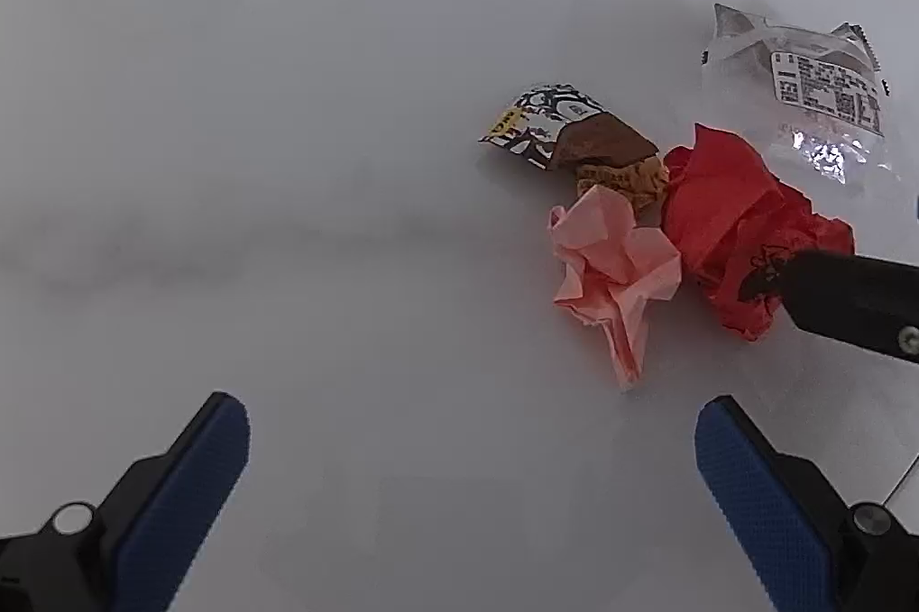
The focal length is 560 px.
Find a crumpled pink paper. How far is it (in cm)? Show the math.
Location: (612, 276)
Edges: (570, 315), (666, 237)
Size in pixels = sqrt((666 - 570)**2 + (315 - 237)**2) = 124 px
Physical size ~ 3.8 cm
Depth = focal length * physical size / size in pixels = 560 * 3.8 / 124 = 17.2 cm
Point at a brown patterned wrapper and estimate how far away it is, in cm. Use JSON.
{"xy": [575, 141], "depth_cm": 18.1}
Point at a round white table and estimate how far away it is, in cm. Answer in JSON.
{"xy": [209, 117], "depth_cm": 21.0}
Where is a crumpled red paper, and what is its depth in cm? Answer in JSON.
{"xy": [741, 227], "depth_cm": 15.0}
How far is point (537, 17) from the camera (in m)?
0.242
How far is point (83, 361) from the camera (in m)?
0.161
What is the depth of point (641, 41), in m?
0.239
